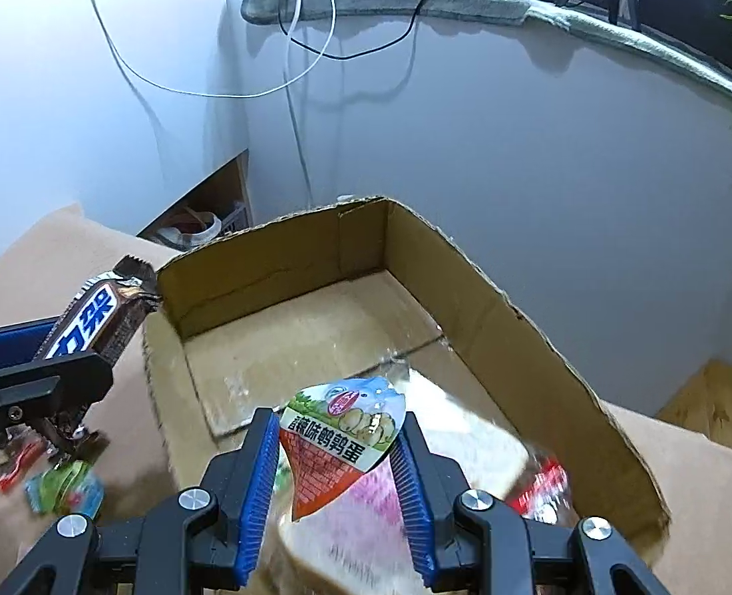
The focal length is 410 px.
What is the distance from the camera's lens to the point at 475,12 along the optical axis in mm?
416

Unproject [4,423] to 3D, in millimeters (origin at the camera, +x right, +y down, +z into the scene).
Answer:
(-105, 36, 81)

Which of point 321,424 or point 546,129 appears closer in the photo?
point 321,424

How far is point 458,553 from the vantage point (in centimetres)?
6.6

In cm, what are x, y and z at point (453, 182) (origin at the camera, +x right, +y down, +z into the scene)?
(13.5, -17.7, 60.3)

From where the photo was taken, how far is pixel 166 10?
42.4 centimetres

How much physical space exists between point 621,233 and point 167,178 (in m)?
0.695

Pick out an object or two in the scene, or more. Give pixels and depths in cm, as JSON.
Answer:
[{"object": "small egg snack packet", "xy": [345, 437], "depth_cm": 10.2}, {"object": "wrapped bread loaf", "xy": [393, 569], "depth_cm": 13.4}, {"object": "box", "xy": [516, 358], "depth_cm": 20.5}]

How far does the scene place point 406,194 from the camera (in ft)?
2.151

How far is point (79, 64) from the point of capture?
13.58 inches

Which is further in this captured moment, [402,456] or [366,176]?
[366,176]

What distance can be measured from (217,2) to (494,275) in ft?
2.129

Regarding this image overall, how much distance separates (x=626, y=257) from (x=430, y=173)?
33.6 centimetres

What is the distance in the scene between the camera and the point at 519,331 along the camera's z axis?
0.655 ft

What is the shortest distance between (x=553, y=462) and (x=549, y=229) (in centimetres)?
50.1

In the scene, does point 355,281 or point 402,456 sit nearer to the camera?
point 402,456

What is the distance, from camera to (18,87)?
11.09 inches

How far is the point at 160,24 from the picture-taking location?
16.88 inches
